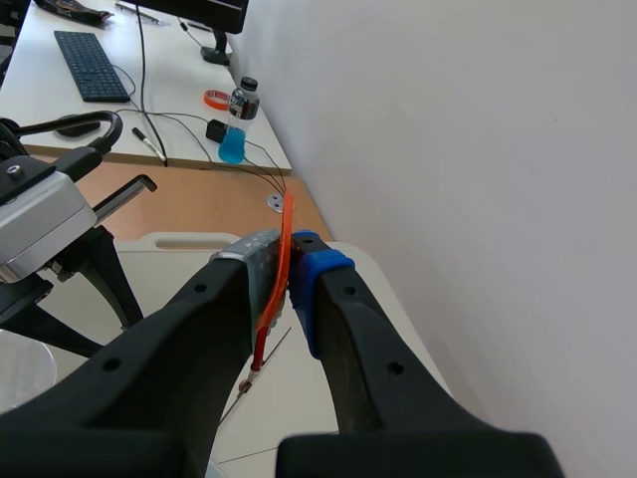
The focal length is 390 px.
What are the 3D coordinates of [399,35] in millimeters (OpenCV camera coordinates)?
(149, -400, 768)

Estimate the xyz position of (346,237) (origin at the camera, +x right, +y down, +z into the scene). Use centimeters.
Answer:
(5.3, 0.2, 93.0)

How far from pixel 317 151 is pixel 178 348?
0.999m

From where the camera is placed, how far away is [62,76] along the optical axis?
1.019 metres

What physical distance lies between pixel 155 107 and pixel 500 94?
896 millimetres

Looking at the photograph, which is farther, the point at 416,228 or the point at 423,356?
the point at 416,228

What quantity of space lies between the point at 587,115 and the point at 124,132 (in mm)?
947

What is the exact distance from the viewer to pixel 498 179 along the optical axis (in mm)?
590

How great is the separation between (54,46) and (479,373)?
1.376 m

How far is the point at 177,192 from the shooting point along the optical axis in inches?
34.68

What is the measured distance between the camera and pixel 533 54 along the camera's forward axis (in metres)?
0.541

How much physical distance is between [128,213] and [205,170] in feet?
0.807

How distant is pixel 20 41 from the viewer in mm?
1065

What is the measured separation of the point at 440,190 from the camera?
68.6 cm

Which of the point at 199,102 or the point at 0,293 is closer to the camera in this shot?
the point at 0,293

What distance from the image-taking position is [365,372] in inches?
2.56

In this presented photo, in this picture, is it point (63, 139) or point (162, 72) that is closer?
point (63, 139)

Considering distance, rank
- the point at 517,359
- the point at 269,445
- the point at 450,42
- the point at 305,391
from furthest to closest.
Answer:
the point at 450,42, the point at 517,359, the point at 305,391, the point at 269,445

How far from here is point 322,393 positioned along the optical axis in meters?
0.419

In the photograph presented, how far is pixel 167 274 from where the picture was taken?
1.496 feet

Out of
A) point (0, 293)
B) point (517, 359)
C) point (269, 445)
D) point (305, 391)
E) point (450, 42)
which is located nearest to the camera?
point (0, 293)

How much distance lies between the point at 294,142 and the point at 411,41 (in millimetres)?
492

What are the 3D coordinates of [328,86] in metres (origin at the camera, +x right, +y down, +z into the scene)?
(0.011, -0.384, 0.990)
